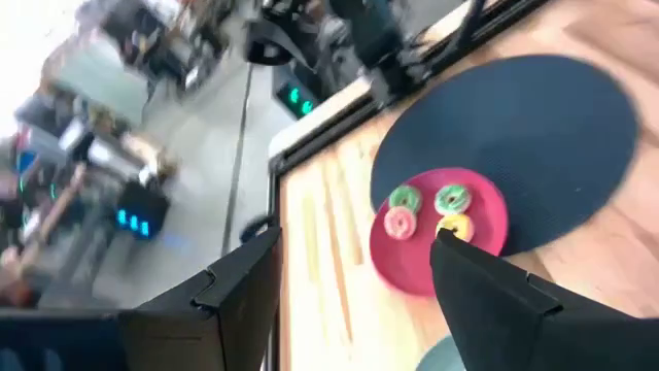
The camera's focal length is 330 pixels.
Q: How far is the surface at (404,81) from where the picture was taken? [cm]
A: About 68.2 cm from the camera.
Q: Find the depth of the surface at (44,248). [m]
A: I'd say 2.963 m.
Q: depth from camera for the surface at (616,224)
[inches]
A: The camera is 14.0 in from the surface at (616,224).
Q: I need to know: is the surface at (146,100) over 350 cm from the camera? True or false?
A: True.
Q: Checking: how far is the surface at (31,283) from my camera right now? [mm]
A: Around 2816 mm.
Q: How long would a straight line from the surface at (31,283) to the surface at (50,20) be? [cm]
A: Estimated: 292.2 cm.
